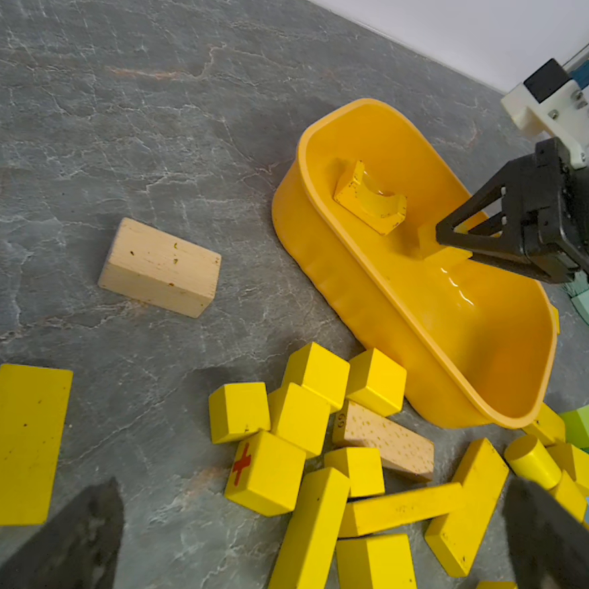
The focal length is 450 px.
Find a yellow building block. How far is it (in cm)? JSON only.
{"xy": [302, 566], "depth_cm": 22.0}
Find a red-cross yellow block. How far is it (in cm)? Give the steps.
Pixel: (266, 471)
Edges: (233, 462), (299, 485)
Size in the image = sqrt((299 - 233)^2 + (485 - 462)^2) = 70 px
Actual size ≈ 3.6 cm
Distance = focal length * actual size / size in the image = 450 * 3.6 / 70 = 23.1 cm
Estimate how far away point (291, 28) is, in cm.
49.0
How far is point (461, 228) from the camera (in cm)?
34.7
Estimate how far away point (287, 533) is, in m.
0.247
